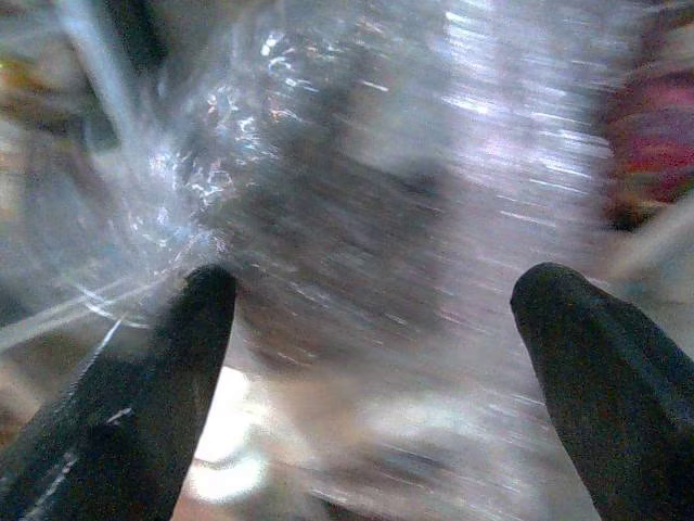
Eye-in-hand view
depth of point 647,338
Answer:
Its depth is about 6.8 cm.
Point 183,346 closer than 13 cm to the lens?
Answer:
yes
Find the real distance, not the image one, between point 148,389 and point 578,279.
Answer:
Close to 8.2 cm.
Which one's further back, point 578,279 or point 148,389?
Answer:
That's point 578,279.
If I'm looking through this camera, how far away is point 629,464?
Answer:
Maybe 6.6 cm.
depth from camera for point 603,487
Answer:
The camera is 7.3 cm from point 603,487.
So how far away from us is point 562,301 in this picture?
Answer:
8.4 cm from the camera.
